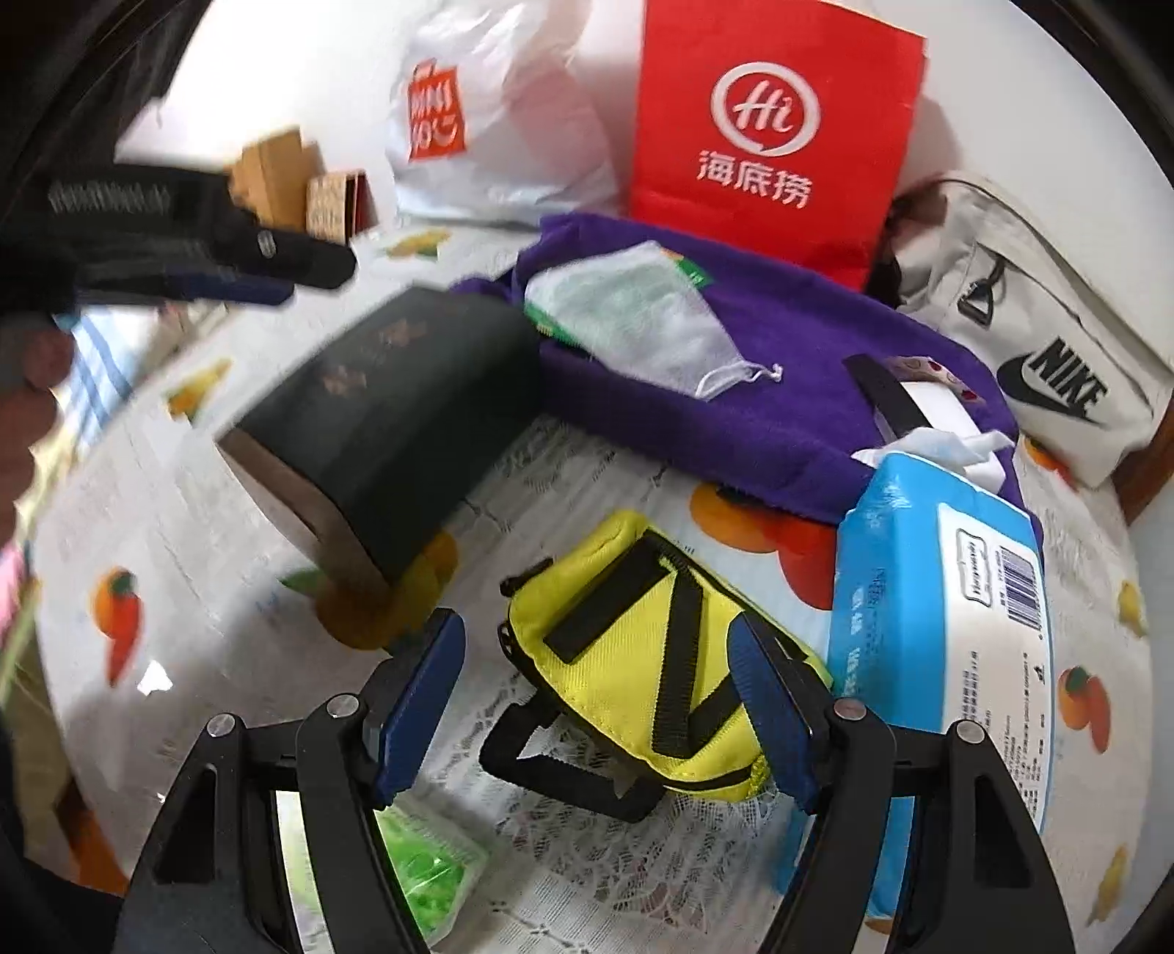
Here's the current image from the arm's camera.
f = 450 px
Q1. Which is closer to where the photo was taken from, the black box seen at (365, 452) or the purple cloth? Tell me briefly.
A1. The black box sits closer.

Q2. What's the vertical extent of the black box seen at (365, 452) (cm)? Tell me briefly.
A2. Its top is 6.1 cm up.

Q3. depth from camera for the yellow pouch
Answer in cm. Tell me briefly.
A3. 13.4 cm, roughly.

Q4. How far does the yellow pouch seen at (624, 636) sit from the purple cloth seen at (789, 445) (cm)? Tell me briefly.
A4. The distance is about 10.0 cm.

